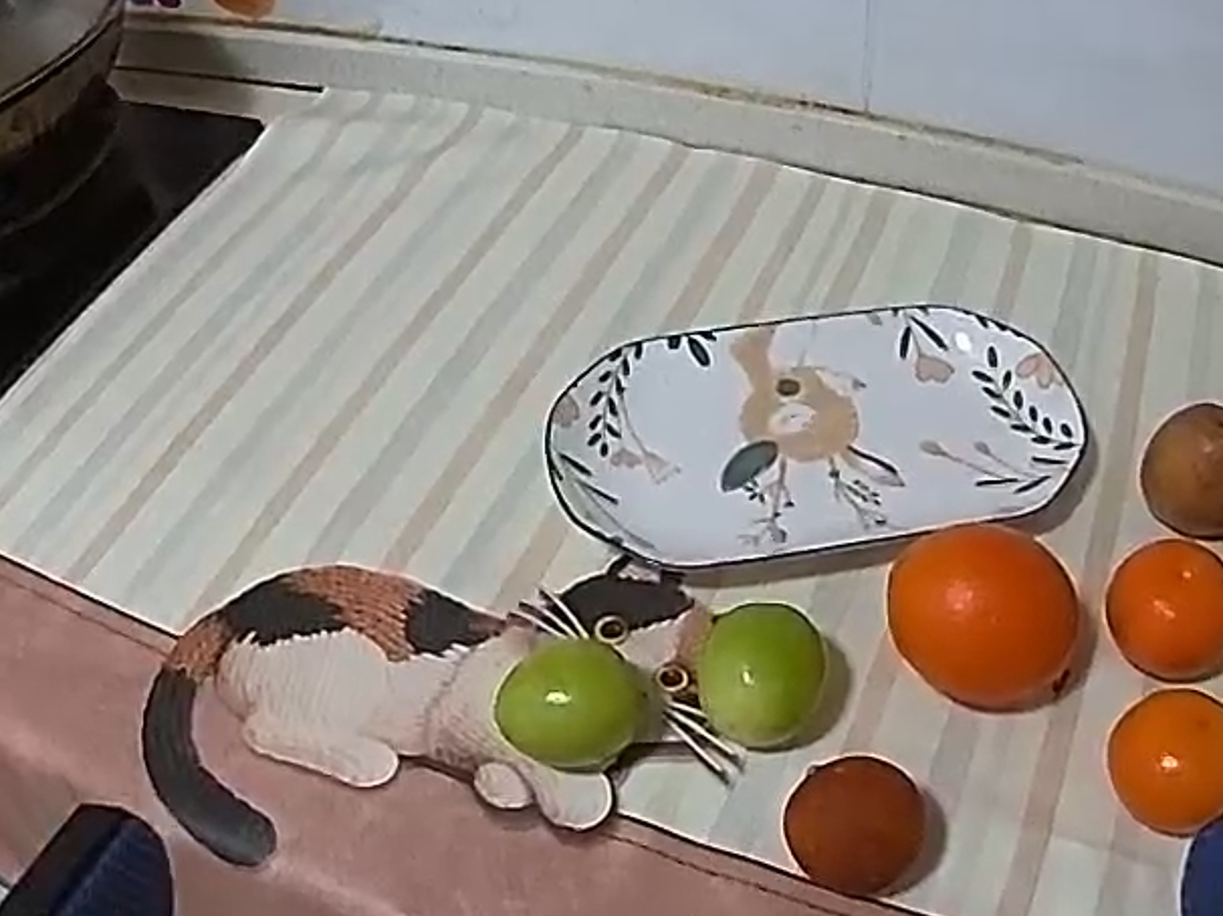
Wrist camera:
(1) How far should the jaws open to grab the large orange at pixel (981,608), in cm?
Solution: 8.5 cm
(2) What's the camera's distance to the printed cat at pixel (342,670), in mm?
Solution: 566 mm
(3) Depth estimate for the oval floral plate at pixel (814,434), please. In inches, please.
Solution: 25.8 in
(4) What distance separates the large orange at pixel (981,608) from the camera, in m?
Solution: 0.509 m
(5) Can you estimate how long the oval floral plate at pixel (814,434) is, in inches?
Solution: 11.1 in
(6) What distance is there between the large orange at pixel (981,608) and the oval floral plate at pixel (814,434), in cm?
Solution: 17.3 cm
